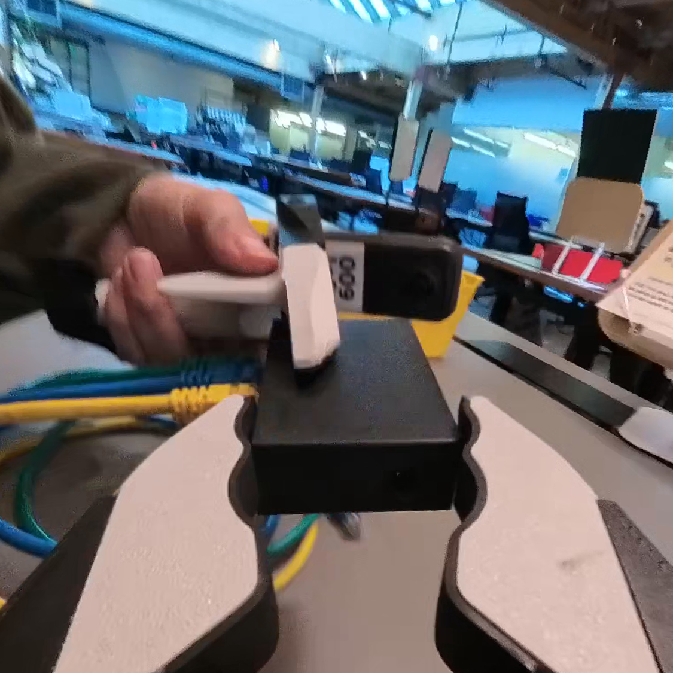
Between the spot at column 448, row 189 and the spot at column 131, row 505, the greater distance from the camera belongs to the spot at column 448, row 189.
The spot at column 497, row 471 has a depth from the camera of 9.3 centimeters.
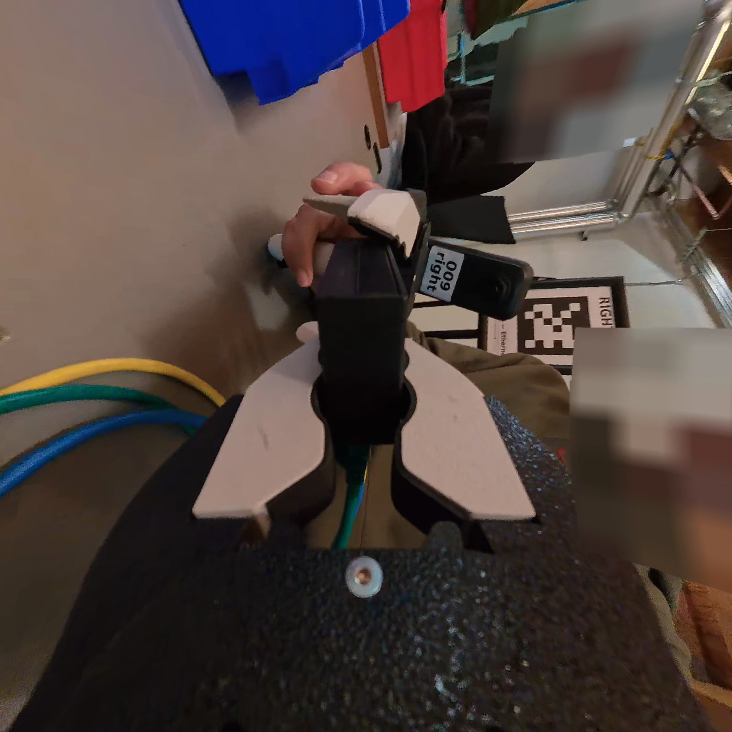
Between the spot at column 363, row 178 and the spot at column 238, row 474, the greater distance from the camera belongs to the spot at column 363, row 178.
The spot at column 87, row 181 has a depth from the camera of 13.0 centimeters.
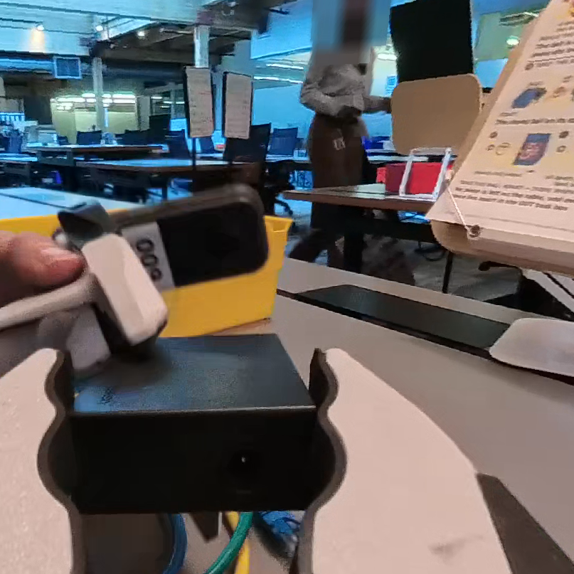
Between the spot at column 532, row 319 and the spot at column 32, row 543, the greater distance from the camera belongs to the spot at column 532, row 319.
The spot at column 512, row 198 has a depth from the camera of 52.0 centimeters.
